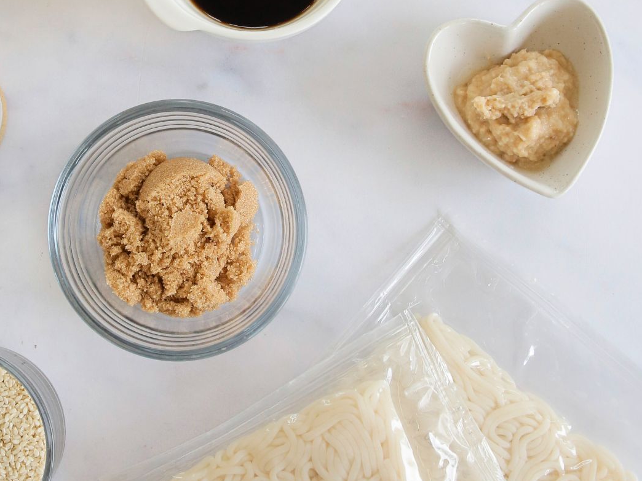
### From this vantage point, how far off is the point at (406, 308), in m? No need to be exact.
around 0.43 m

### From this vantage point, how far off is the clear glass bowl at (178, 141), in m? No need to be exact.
around 0.44 m

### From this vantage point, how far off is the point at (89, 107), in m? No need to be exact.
around 0.44 m

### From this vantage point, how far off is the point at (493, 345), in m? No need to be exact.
around 0.43 m

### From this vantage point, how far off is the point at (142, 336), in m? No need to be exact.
around 0.42 m

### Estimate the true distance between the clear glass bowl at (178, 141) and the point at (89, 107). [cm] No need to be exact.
around 4 cm

